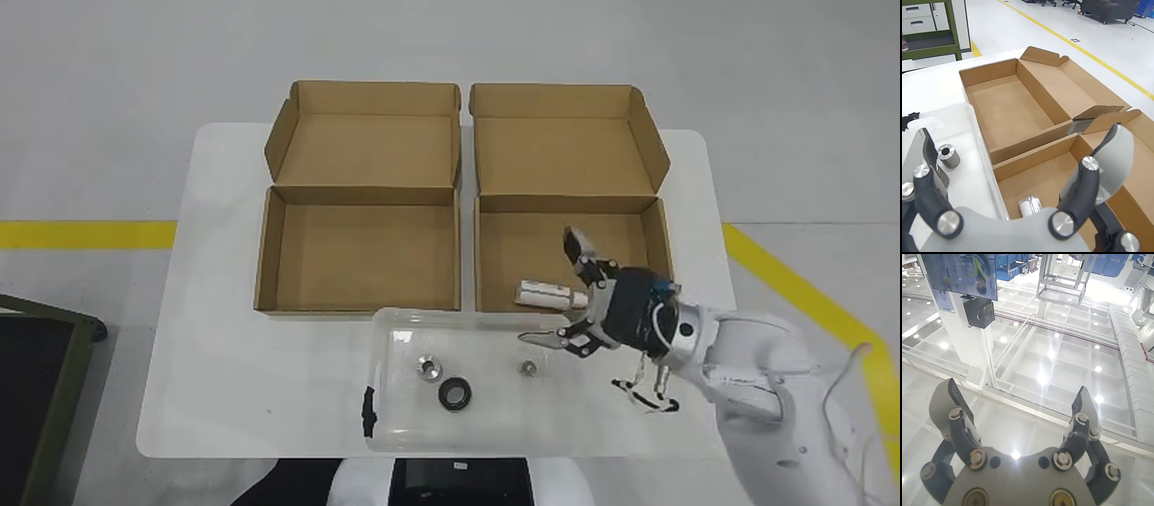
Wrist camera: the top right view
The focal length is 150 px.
| the metal cylinder located at <948, 155> tip-to-tip length (millimetres) | 60 |
| distance camera to the metal cylinder located at <948, 155> (millimetres) | 320 |
